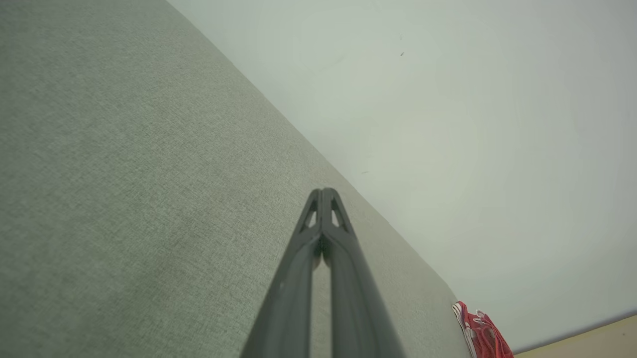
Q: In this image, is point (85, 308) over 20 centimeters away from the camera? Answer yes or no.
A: No.
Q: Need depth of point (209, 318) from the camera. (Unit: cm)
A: 16.3 centimeters.
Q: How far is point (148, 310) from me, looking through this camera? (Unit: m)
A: 0.139 meters.
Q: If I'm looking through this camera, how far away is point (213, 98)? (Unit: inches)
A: 12.0 inches.
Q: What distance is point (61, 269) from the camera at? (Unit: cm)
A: 11.9 centimeters.
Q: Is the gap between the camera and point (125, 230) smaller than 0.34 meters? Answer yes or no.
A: Yes.
